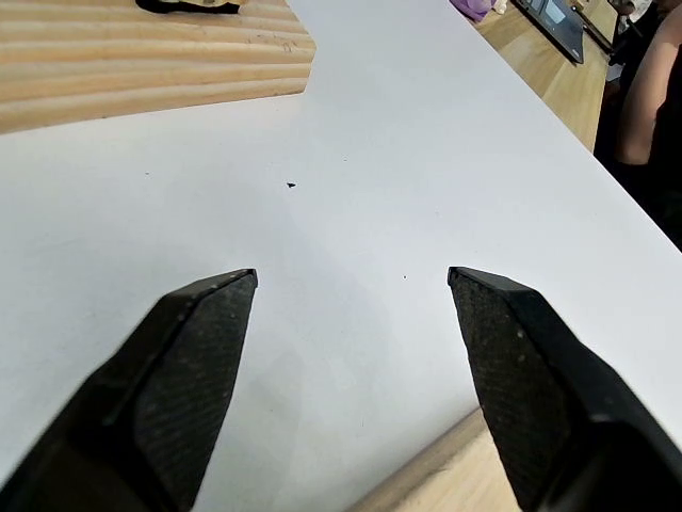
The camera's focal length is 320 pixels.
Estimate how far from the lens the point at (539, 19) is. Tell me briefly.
It's 543 mm away.
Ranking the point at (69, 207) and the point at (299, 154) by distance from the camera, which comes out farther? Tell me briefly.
It would be the point at (299, 154).
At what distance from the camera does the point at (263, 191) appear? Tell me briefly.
The point at (263, 191) sits about 147 mm away.
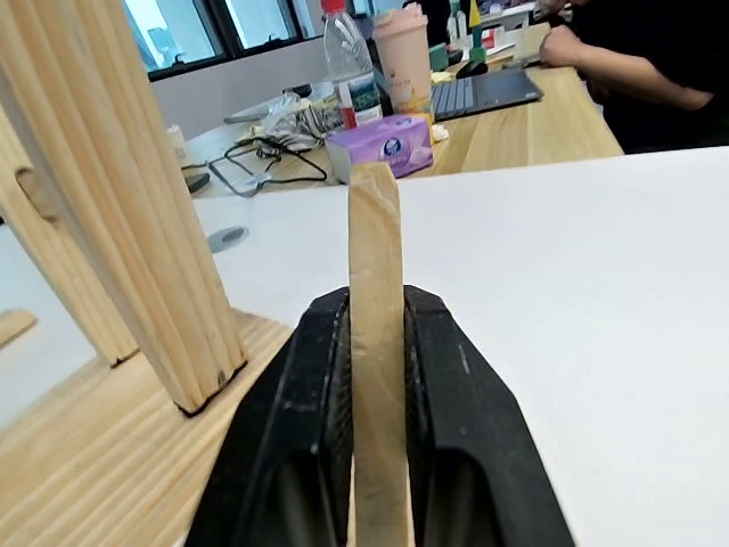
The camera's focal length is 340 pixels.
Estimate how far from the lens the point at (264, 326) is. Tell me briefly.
It's 229 mm away.
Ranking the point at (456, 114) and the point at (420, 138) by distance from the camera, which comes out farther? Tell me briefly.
It would be the point at (456, 114).
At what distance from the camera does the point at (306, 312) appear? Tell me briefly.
The point at (306, 312) sits about 80 mm away.
